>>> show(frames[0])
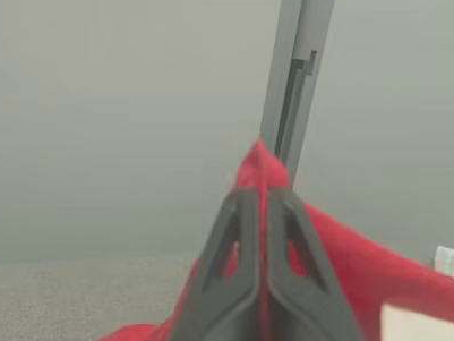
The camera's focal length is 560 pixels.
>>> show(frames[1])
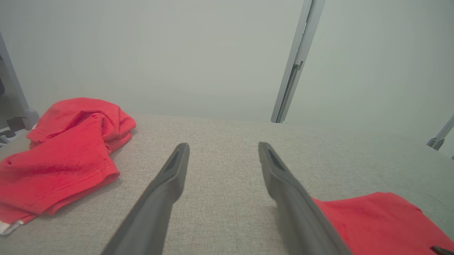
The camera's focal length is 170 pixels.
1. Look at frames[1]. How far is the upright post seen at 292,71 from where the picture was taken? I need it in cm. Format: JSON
{"result_cm": 69.6}
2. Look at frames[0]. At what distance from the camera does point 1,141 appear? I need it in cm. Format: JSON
{"result_cm": 66.0}
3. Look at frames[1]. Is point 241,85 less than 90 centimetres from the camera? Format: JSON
{"result": true}
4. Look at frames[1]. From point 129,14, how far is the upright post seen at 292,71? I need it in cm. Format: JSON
{"result_cm": 60.0}
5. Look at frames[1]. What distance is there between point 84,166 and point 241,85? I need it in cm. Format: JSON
{"result_cm": 58.0}
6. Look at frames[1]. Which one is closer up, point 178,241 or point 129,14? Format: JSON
{"result": "point 178,241"}
